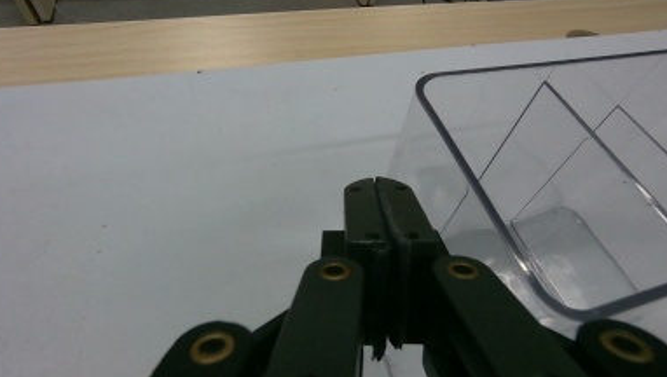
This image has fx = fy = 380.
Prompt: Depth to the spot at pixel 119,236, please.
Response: 16.9 centimeters

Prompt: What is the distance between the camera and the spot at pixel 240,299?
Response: 15.7 centimeters

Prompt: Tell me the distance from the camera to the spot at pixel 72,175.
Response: 18.4 centimeters

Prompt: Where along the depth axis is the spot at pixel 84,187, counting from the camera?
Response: 18.1 centimeters

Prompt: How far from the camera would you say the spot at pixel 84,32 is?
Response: 28.5 centimeters

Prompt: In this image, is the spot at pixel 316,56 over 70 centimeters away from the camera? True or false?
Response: false

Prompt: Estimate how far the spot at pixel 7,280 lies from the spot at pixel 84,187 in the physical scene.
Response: 4.8 centimeters

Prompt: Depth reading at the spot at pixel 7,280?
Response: 15.3 centimeters

